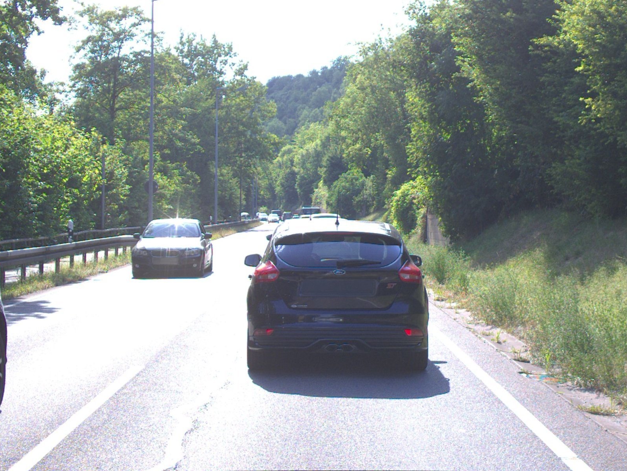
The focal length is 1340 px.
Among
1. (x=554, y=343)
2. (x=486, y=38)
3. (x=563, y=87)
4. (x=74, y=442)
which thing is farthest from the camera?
(x=486, y=38)

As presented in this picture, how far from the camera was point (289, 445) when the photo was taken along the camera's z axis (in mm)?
8773

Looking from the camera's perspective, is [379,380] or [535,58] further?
[535,58]

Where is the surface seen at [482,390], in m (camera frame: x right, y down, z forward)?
(1.47, 1.34, 11.64)

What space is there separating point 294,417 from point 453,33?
29678mm

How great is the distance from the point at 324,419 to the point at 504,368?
371 centimetres

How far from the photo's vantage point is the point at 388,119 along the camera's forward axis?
77.9 metres

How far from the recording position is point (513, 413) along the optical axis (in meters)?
10.3

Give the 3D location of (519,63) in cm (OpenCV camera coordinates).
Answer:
(449, -373, 2926)

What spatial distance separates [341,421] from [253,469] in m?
1.88

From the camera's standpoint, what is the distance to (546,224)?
33535mm

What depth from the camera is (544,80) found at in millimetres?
29720

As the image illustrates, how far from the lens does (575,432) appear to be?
9.41 meters

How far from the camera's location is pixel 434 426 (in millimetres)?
9697

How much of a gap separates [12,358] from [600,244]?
16.5m

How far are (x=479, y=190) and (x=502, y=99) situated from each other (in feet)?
21.5

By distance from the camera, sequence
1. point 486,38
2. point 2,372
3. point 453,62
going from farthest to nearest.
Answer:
point 453,62, point 486,38, point 2,372

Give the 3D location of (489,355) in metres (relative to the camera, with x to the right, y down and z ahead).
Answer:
(1.91, 1.29, 14.50)

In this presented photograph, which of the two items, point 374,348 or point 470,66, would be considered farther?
point 470,66

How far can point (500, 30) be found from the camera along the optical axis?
100ft

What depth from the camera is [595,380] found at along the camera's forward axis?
12.1 m

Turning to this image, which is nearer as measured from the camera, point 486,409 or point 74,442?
point 74,442

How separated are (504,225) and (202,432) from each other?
29343 millimetres
